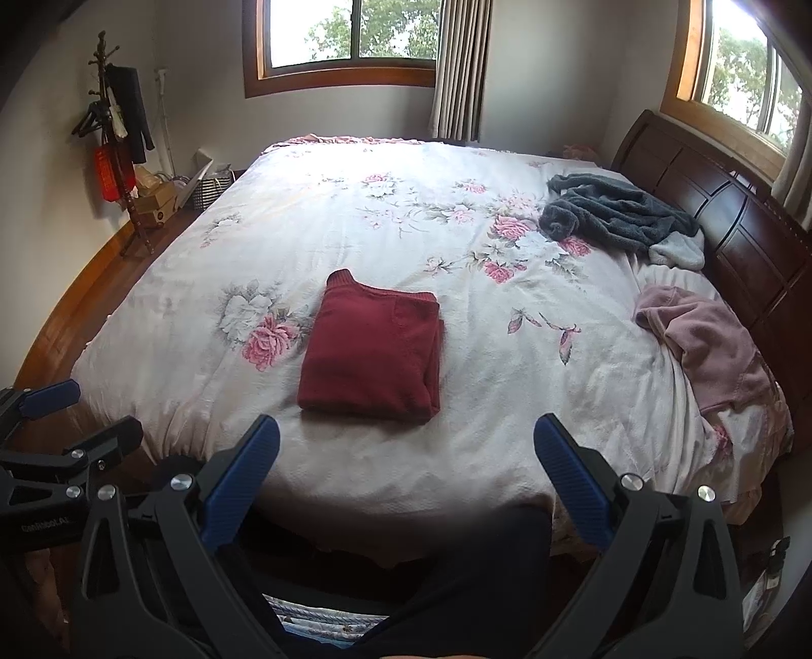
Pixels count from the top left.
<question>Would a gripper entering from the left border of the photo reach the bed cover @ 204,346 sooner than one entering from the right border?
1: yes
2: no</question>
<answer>1</answer>
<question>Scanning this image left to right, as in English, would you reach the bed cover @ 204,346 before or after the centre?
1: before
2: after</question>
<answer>1</answer>
